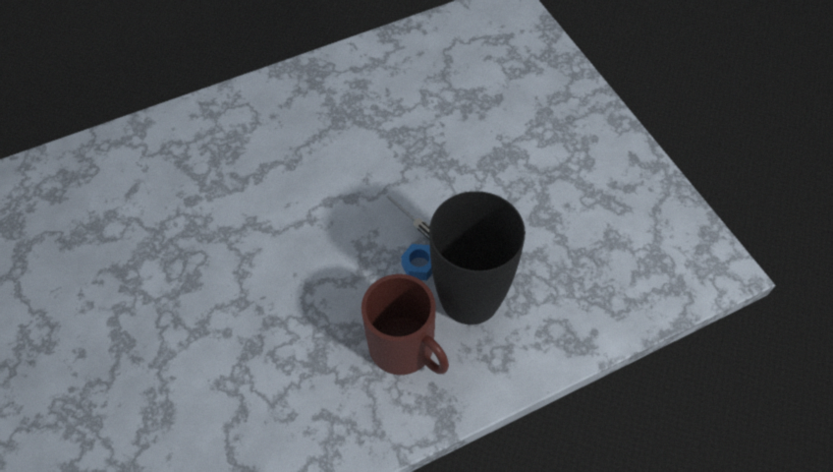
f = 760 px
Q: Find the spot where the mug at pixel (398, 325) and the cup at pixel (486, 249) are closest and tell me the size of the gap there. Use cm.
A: 1.4
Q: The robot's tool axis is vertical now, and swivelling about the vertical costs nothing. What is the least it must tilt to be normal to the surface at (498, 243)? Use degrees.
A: 85
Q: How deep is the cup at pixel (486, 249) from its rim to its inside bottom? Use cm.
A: 15.0
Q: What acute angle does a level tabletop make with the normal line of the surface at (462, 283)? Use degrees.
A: 1
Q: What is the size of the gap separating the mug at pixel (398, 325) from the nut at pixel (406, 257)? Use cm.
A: 4.7
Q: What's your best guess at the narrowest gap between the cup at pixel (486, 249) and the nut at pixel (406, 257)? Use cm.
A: 1.6
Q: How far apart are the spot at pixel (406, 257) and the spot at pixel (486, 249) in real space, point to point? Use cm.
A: 10.0
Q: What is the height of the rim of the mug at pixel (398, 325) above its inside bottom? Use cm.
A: 9.4
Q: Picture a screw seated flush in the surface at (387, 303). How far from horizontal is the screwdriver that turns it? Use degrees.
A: 1
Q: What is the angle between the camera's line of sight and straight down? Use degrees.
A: 31
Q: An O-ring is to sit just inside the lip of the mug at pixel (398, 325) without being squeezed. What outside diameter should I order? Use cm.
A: 6.8
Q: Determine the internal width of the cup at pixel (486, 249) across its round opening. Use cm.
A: 9.5
